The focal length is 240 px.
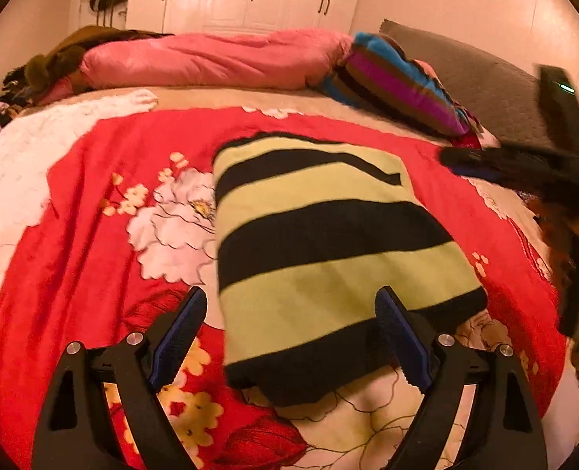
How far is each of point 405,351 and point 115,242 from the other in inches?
9.16

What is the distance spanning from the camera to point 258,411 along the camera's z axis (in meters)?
0.121

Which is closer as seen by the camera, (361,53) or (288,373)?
(288,373)

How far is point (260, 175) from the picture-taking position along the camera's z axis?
181 mm

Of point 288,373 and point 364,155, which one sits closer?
point 288,373

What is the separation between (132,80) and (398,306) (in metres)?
0.839

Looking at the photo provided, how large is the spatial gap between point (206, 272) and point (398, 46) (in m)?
0.751

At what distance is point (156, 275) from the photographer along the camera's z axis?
0.170m

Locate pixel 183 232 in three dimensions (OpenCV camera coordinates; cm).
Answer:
(-9.8, -0.2, 20.7)

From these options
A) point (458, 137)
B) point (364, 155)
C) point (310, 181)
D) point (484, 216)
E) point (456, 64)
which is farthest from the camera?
point (456, 64)

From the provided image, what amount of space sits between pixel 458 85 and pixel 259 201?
1.566 meters

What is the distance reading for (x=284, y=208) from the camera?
15.3cm

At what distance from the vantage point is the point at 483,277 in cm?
23.9

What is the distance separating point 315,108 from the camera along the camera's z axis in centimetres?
57.7

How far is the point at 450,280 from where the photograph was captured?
130mm

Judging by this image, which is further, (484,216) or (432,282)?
(484,216)

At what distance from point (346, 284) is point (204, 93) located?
623 mm

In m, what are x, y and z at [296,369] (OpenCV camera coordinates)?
(0.003, 0.066, 0.104)

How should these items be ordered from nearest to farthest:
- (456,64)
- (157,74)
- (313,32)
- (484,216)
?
(484,216) < (157,74) < (313,32) < (456,64)

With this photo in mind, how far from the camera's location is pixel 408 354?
7.4 centimetres

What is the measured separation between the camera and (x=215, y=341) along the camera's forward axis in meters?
0.149

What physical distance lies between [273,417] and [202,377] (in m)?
0.053

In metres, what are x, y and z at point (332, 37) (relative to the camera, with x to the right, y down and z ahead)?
(0.150, -0.687, 0.614)
